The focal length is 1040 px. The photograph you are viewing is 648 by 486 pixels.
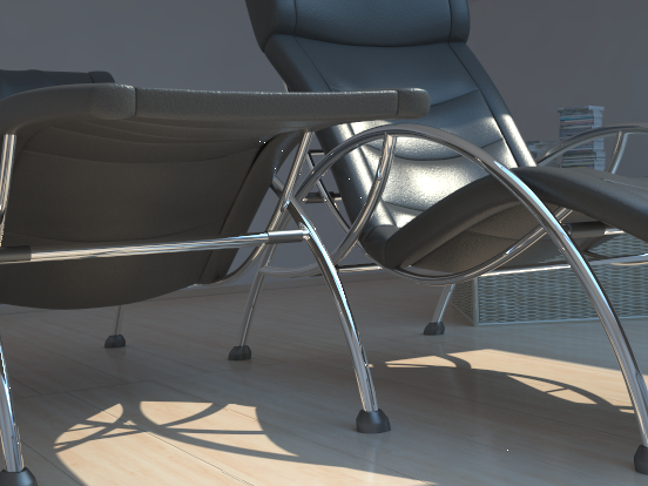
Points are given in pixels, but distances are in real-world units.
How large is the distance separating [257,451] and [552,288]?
2.01 meters

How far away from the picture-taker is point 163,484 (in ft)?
6.14

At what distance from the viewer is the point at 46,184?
2202 millimetres

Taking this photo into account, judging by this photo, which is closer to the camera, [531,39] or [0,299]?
[0,299]

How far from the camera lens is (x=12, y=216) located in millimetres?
2272

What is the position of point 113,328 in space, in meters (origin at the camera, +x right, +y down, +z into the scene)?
(-0.75, 0.30, 3.68)

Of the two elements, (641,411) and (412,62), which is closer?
(641,411)

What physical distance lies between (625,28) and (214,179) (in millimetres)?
2986

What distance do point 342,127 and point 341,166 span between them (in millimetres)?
127

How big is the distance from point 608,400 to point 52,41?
11.9ft

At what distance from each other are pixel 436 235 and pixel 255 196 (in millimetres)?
450

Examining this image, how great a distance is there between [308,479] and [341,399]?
0.72 m

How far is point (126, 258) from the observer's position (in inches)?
98.0

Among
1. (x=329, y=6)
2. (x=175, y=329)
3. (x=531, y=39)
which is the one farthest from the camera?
(x=531, y=39)

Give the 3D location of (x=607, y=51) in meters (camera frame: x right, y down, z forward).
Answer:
(1.31, -0.88, 4.85)

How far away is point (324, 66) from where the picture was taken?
3.03 metres

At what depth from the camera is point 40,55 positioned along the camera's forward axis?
16.8ft

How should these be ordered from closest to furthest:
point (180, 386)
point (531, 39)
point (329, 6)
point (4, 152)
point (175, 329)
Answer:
1. point (4, 152)
2. point (180, 386)
3. point (329, 6)
4. point (175, 329)
5. point (531, 39)

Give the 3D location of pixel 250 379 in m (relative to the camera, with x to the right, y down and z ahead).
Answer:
(-0.21, 0.39, 2.92)

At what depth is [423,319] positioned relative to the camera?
411 cm

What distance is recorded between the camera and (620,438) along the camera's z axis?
206 cm

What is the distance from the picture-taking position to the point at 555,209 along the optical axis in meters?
2.30

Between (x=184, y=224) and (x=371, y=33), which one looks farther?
(x=371, y=33)
